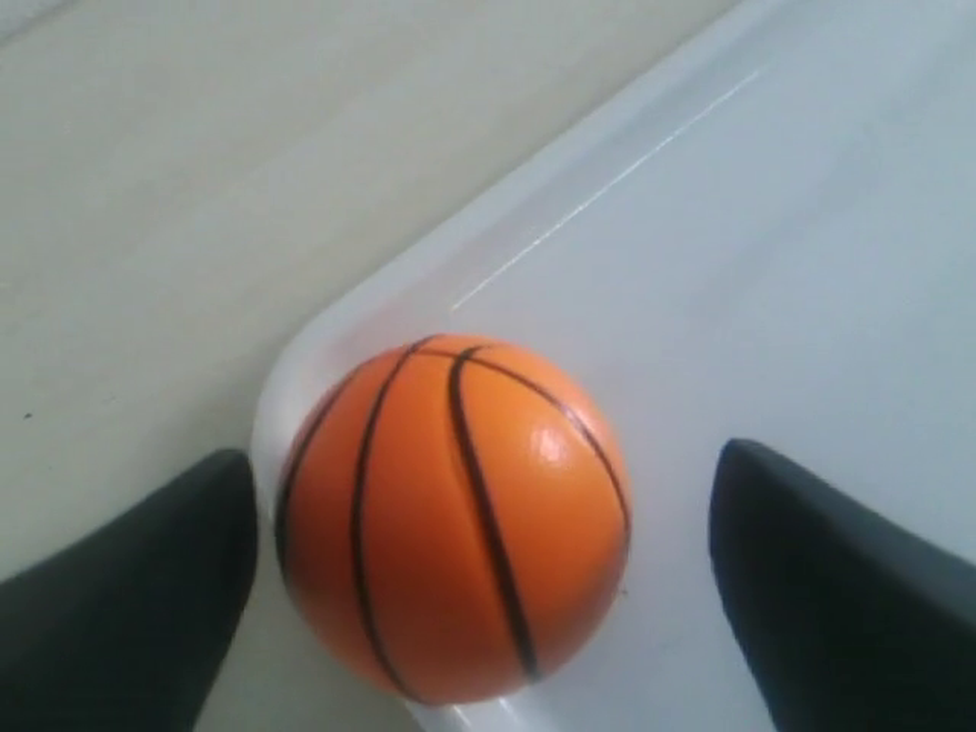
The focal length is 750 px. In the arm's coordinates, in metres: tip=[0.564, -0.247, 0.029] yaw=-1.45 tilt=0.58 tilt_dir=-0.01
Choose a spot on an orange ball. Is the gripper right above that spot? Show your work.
Orange ball: pixel (455, 520)
Spot straight below the gripper: (495, 532)
Error right in the image: about -0.008 m
Error up in the image: about 0.002 m
Image right, in the arm's axes = (cos(yaw), sin(yaw)) = (cos(-1.45), sin(-1.45)) = (0.121, -0.993)
Image up, in the arm's axes = (-sin(yaw), cos(yaw)) = (0.993, 0.121)
Move = error right * image right + error up * image up = -0.008 * (0.121, -0.993) + 0.002 * (0.993, 0.121) = (0.001, 0.008) m
Goal = tip + move = (0.564, -0.247) + (0.001, 0.008) = (0.565, -0.239) m
Distance to move = sqrt(0.001^2 + 0.008^2) = 0.008 m
Lined up (within 0.02 m)? 0.008 < 0.02, so yes
